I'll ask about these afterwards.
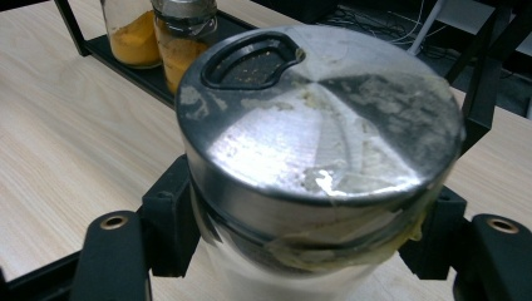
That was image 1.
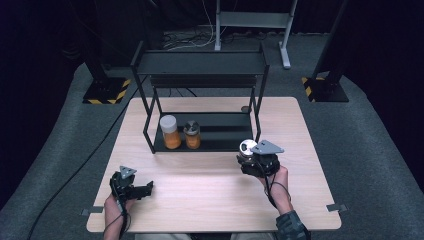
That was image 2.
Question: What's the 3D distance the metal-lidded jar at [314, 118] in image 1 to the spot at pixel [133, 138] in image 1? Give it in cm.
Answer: 25.3 cm

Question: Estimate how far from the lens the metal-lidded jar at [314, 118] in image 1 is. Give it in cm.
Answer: 5.9 cm

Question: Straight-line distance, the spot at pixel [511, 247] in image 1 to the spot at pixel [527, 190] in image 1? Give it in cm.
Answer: 32.2 cm

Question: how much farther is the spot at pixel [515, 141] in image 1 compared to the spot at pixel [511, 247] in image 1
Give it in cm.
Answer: 28.0 cm

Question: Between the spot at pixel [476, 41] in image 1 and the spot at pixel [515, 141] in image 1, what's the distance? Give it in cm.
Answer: 16.5 cm

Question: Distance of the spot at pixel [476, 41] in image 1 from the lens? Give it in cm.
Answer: 25.7 cm

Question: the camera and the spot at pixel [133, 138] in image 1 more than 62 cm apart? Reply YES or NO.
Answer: NO

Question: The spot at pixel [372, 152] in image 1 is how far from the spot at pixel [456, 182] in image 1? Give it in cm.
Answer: 29.0 cm

